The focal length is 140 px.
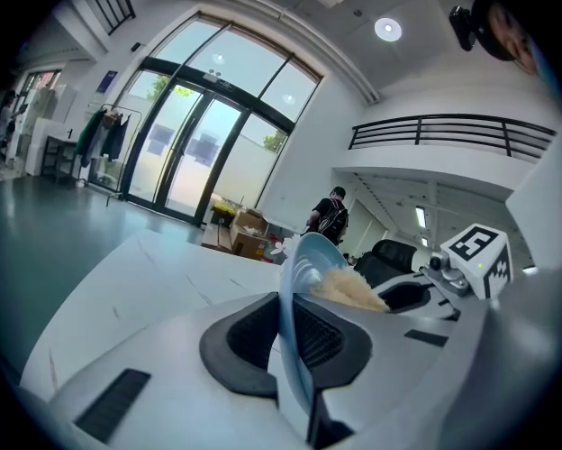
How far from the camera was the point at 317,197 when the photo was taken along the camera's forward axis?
117.37 inches

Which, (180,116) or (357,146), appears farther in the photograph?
(357,146)

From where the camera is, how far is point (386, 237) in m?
5.017

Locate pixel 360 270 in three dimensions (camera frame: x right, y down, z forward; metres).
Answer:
(0.627, 0.361, 0.949)

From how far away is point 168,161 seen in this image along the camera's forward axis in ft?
6.199

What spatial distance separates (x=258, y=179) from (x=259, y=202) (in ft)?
1.524

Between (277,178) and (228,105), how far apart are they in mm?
1742

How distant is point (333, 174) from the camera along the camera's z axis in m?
2.997

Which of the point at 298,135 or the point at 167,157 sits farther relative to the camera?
the point at 298,135

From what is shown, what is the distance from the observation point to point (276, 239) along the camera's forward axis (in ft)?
7.366

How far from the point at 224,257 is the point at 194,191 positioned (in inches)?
94.26

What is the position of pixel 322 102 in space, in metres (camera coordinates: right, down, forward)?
(0.944, -2.791, 2.404)

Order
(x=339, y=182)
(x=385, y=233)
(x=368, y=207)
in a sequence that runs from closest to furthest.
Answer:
(x=339, y=182) → (x=368, y=207) → (x=385, y=233)

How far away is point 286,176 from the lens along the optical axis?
101.98 inches

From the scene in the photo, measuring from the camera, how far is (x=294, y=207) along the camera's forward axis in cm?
282.4

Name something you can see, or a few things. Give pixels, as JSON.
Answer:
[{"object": "plate", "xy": [294, 266]}]

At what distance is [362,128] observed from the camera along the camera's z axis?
2.656 meters

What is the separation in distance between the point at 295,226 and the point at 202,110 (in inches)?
117.25
